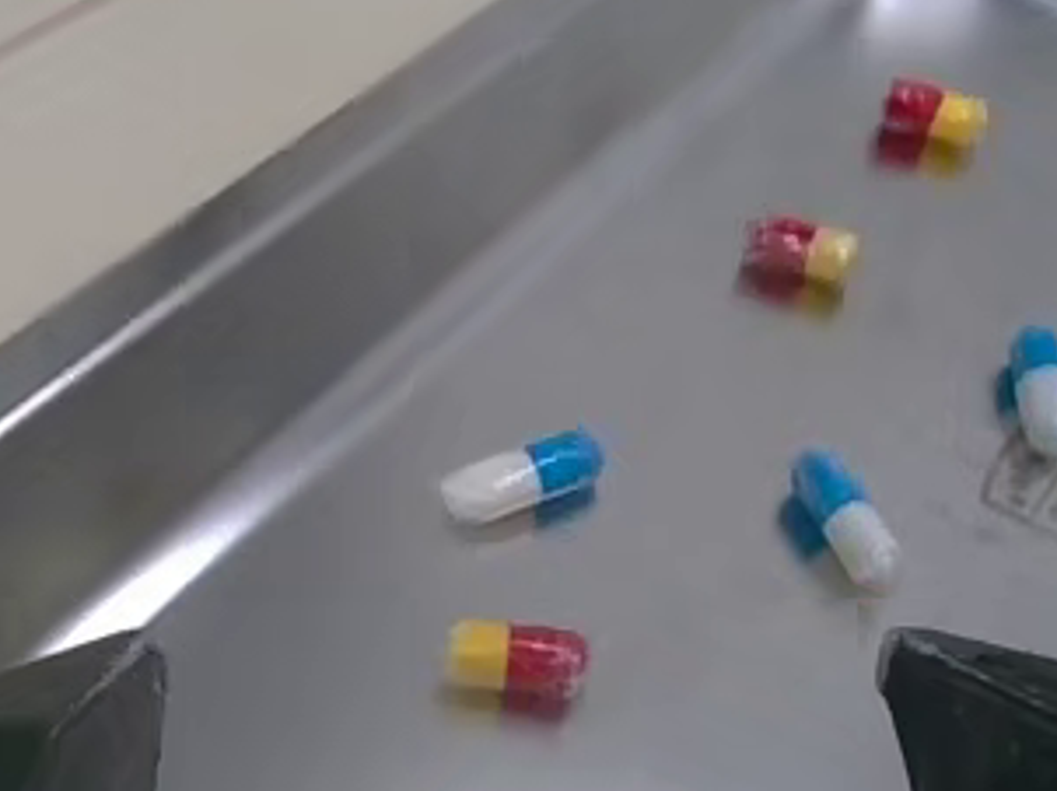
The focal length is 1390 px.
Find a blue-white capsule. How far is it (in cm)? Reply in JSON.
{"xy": [855, 533], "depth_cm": 17.6}
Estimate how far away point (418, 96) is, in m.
0.207
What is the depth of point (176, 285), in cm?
17.7
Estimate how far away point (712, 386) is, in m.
0.203
